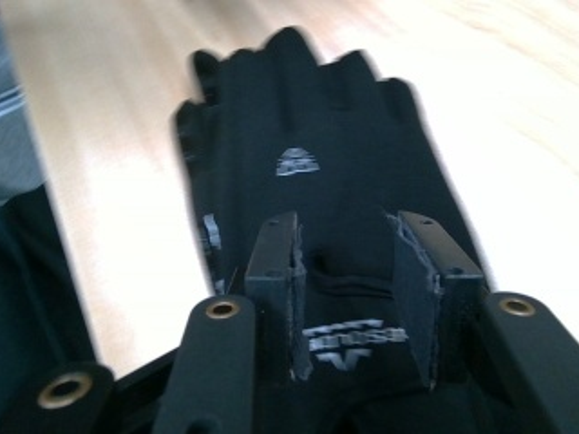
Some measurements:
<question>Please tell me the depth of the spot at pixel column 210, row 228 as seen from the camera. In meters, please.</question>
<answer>0.18</answer>
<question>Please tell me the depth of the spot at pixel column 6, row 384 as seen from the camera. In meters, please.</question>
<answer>0.19</answer>
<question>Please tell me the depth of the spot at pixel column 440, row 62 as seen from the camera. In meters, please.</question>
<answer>0.22</answer>
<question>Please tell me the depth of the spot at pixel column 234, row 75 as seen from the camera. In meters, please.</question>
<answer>0.21</answer>
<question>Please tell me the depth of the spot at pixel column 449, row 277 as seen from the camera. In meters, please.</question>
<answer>0.07</answer>
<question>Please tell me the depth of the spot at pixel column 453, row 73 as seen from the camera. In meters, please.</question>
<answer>0.22</answer>
